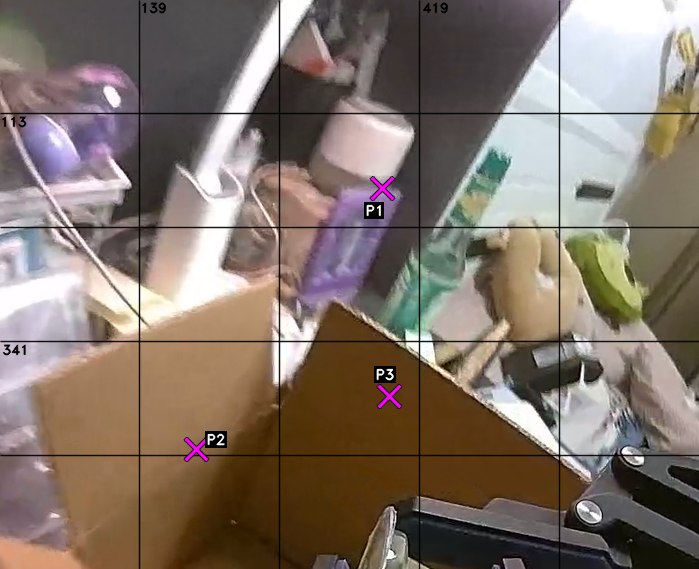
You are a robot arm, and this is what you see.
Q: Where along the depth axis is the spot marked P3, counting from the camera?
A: 267 mm
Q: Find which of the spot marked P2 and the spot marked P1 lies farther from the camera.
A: the spot marked P1
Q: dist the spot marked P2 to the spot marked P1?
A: 402 mm
